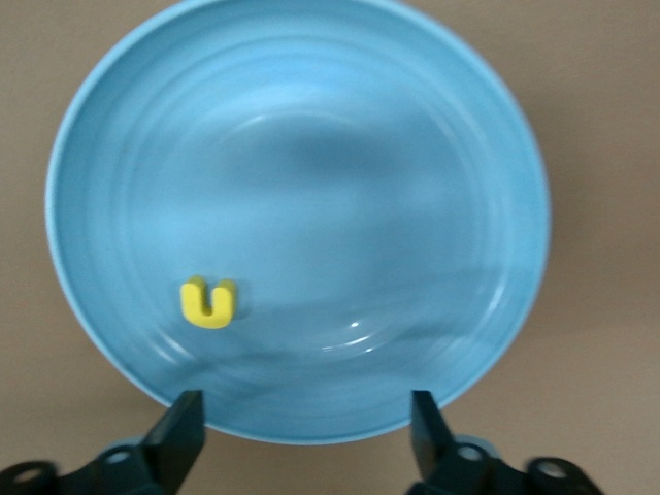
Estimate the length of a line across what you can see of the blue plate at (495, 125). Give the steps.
Physical size ≈ 19.0 cm
Edges: (47, 222), (548, 222)
Size in pixels = 548 - 47 = 501 px
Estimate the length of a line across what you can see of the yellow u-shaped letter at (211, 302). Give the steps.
Physical size ≈ 2.5 cm
Edges: (180, 299), (235, 306)
Size in pixels = √((235 - 180)² + (306 - 299)²) = 55 px
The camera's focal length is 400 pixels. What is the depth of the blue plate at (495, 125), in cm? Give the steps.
Depth = focal length × physical size / size in pixels = 400 × 19.0 / 501 = 15.2 cm
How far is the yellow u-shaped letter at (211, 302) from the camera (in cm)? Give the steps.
Depth = focal length × physical size / size in pixels = 400 × 2.5 / 55 = 18.2 cm
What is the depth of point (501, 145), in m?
0.15
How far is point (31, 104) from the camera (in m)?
0.16
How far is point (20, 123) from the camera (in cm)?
16.0
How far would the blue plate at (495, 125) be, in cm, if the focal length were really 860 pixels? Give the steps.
Depth = focal length × physical size / size in pixels = 860 × 19.0 / 501 = 32.6 cm
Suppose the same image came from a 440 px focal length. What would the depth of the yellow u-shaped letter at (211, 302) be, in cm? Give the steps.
Depth = focal length × physical size / size in pixels = 440 × 2.5 / 55 = 20.0 cm
